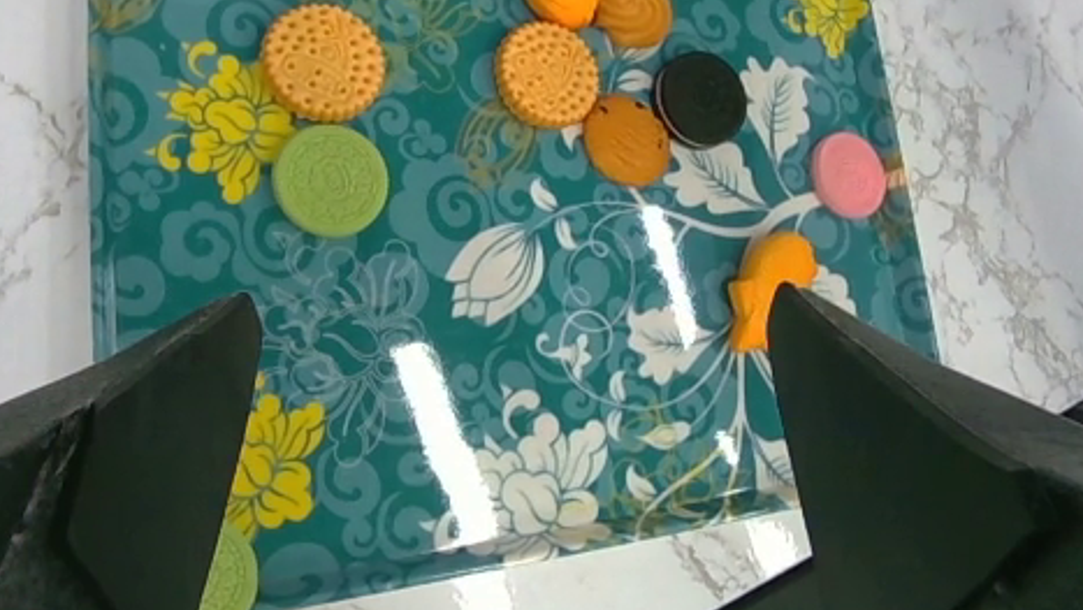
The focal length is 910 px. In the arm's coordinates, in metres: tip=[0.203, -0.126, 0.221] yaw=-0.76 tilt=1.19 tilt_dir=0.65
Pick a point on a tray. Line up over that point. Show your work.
Tray: pixel (529, 407)
Where the gripper would land: (303, 392)
Offset right in the image ~ 0.092 m
Offset up in the image ~ -0.004 m
Image right, in the arm's axes = (cos(yaw), sin(yaw)) = (cos(-0.76), sin(-0.76)) = (0.725, -0.689)
Image up, in the arm's axes = (-sin(yaw), cos(yaw)) = (0.689, 0.725)
Move = offset right * image right + offset up * image up = 0.092 * (0.725, -0.689) + (-0.004) * (0.689, 0.725) = (0.064, -0.066) m
Goal = tip + move = (0.203, -0.126) + (0.064, -0.066) = (0.267, -0.192) m
Distance to move = sqrt(0.064**2 + (-0.066)**2) = 0.092 m
Lined up already (within 0.02 m)? 0.092 >= 0.02, so no
